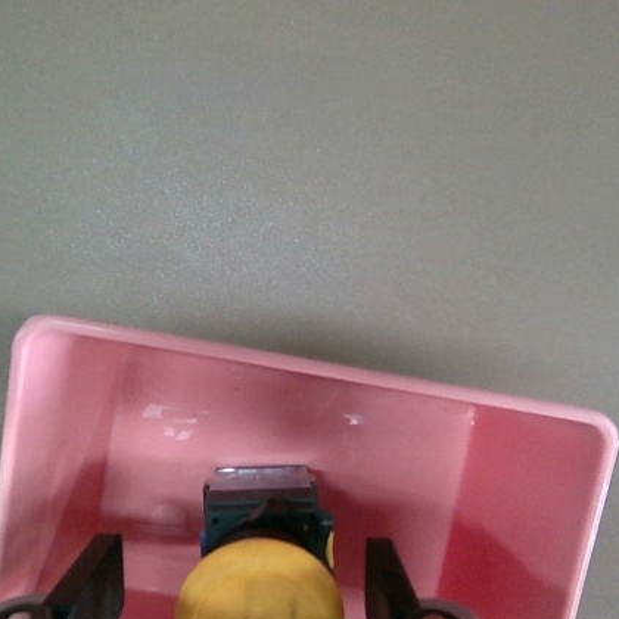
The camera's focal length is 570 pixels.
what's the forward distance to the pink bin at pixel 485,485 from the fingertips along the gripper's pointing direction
around 2.8 cm
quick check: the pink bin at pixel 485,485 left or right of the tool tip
right
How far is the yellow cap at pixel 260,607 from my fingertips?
around 3.8 cm
